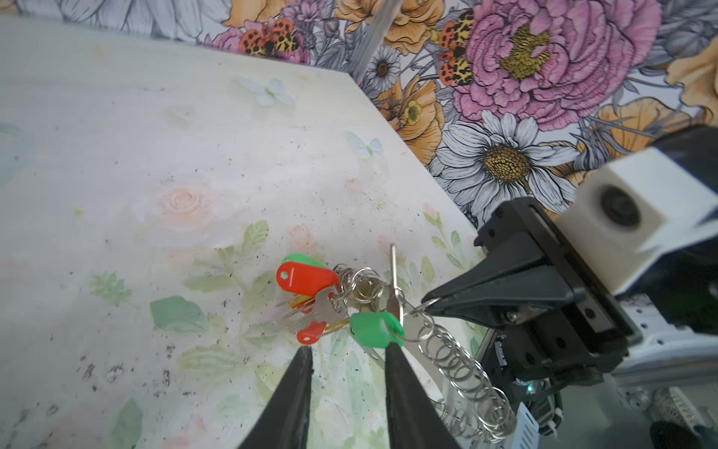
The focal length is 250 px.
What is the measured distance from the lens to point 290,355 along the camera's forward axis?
0.890ft

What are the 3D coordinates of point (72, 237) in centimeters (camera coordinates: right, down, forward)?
(-26.0, 1.9, 23.6)

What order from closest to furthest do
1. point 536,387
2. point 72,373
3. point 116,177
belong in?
point 72,373
point 116,177
point 536,387

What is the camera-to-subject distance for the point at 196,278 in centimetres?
26.8

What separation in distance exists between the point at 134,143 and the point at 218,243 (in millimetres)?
166

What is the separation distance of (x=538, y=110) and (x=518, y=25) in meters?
0.178

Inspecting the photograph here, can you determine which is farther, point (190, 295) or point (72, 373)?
point (190, 295)

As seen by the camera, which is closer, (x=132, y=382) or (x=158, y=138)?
(x=132, y=382)

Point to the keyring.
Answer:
[462, 365]

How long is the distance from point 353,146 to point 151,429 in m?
0.505

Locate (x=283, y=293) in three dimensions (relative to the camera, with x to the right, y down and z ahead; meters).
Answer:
(-0.080, 0.088, 0.305)

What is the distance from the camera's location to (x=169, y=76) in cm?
41.0

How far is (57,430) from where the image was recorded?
0.572ft

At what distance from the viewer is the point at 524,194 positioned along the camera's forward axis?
2.023 ft

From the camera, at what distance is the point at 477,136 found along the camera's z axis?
0.655 meters

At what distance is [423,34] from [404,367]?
80.9 cm

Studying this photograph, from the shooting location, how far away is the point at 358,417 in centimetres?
27.0

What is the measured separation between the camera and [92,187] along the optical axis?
0.268m
